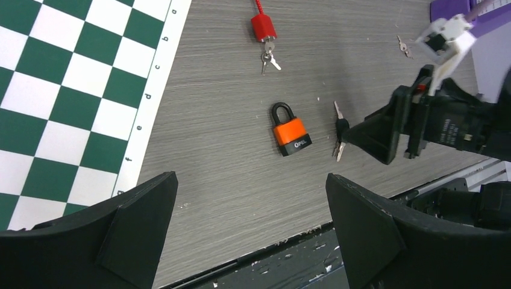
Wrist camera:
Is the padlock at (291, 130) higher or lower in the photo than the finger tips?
Higher
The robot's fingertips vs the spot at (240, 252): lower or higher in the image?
Higher
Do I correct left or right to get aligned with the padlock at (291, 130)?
Right
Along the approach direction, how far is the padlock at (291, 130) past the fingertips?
Roughly 161 millimeters
